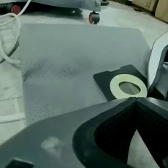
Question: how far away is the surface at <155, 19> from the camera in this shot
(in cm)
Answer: ~96.2 cm

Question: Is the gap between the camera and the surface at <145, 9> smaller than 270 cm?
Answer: Yep

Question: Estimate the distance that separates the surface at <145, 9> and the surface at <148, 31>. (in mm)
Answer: ~1173 mm

